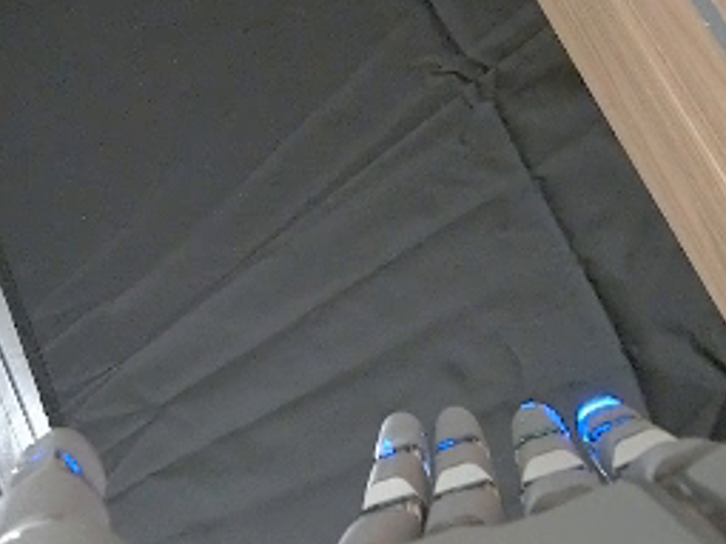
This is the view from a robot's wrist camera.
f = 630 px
camera distance: the surface at (x=696, y=311) less than the surface at (x=123, y=425)? Reply YES or NO.
YES
What is the depth value of the surface at (x=121, y=101) (cm)? Tell me briefly.
Somewhere near 93.7 cm.
Please estimate how far the surface at (x=123, y=425) lies from the surface at (x=716, y=340). (Unit: cm) Answer in a sentence.
My estimate is 74.7 cm.
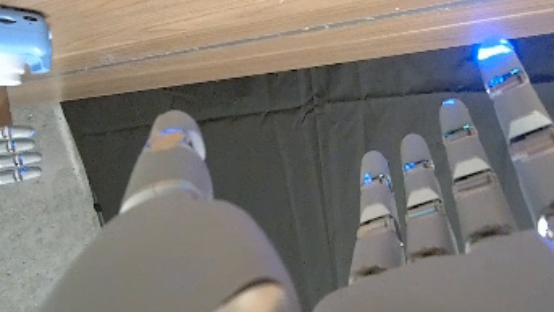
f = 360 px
camera distance: the surface at (x=222, y=41) less than the surface at (x=314, y=89)? Reply YES or NO.
YES
What is the depth value of the surface at (x=201, y=70) (cm)? Tell me briefly.
Somewhere near 64.5 cm.
Please estimate how far the surface at (x=314, y=89) lies from the surface at (x=201, y=70). (Unit: cm) Answer in a sentence.
My estimate is 25.1 cm.
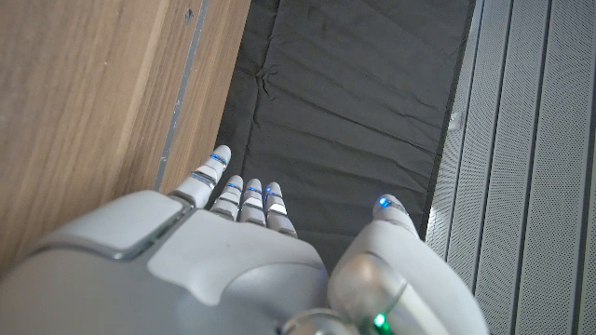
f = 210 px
camera distance: the surface at (x=326, y=206) less than the surface at (x=74, y=126)? Reply YES or NO.
NO
What is the depth value of the surface at (x=75, y=128) (cm)? Tell me briefly.
Somewhere near 11.7 cm.
Please estimate how far the surface at (x=108, y=155) lies from the surface at (x=331, y=33). (Unit: cm) Answer in a sentence.
My estimate is 75.8 cm.
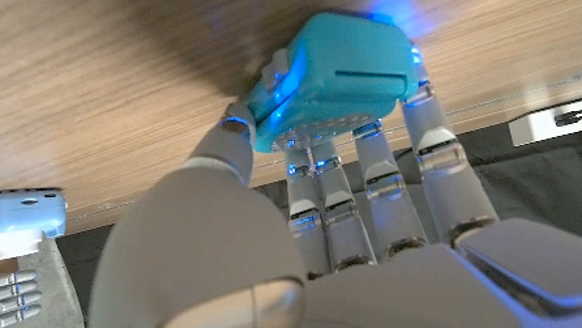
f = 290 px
camera distance: the surface at (x=13, y=162) less than the surface at (x=483, y=166)? Reply YES or NO.
YES
What is the depth value of the surface at (x=281, y=26) (cm)? Tell me briefly.
Somewhere near 10.8 cm.
Please estimate how far the surface at (x=26, y=289) lies from the surface at (x=553, y=157). (Unit: cm) Answer in a sentence.
My estimate is 103.3 cm.
